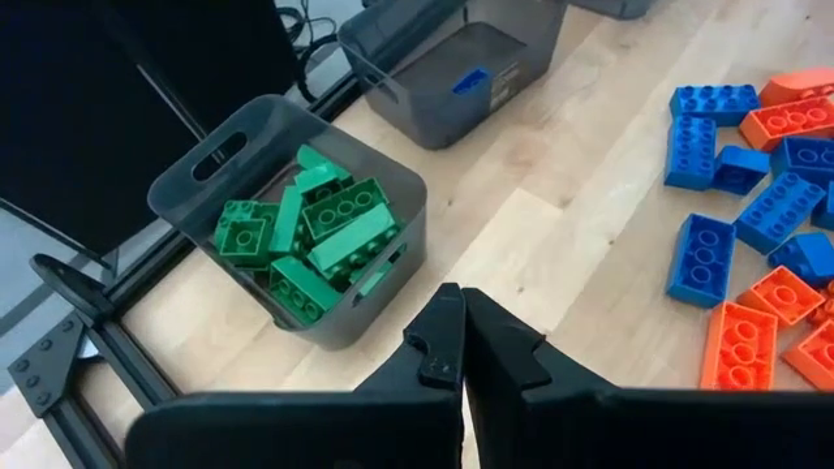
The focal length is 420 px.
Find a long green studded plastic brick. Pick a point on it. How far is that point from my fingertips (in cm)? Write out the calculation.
Where the fingertips would meet: at (459, 312), depth ≈ 11.0 cm
Long green studded plastic brick: at (334, 210), depth ≈ 33.3 cm
Ahead = object depth - fingertip depth = 33.3 - 11.0 = 22.3 cm
Right of the fingertips ≈ -7.8 cm
Down from the fingertips ≈ -4.1 cm
Straight-line distance = √(ahead² + right² + down²) = √(22.3² + (-7.8)² + (-4.1)²) = 24.0 cm
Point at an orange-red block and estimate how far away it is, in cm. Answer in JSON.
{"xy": [739, 352], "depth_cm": 27.7}
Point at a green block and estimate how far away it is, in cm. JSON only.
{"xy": [302, 292], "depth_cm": 32.0}
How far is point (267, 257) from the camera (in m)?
0.34
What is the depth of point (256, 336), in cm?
34.3
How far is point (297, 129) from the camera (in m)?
0.39
